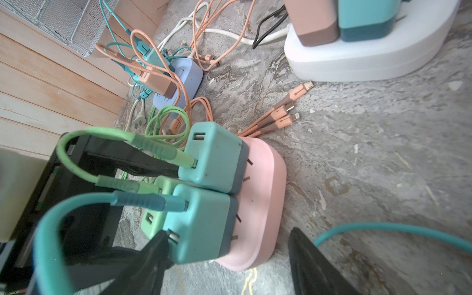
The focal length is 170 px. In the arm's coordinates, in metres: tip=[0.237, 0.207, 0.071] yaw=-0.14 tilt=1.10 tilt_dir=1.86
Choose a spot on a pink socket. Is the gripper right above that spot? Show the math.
Pink socket: at (257, 204)
Spot straight below the gripper: (248, 237)
Error right in the picture ≈ 0.009 m
Error up in the picture ≈ 0.019 m
Picture right, in the arm's axes = (cos(yaw), sin(yaw)) = (cos(-0.14), sin(-0.14)) = (0.990, -0.140)
Picture up, in the arm's axes = (-sin(yaw), cos(yaw)) = (0.140, 0.990)
Move = error right · picture right + error up · picture up = 0.009 · (0.990, -0.140) + 0.019 · (0.140, 0.990) = (0.012, 0.018) m
New position = tip + move = (0.237, 0.207) + (0.012, 0.018) = (0.249, 0.225) m
Length of the move = √(0.012² + 0.018²) = 0.022 m
Lined up (within 0.02 m)? 0.022 ≥ 0.02, so no
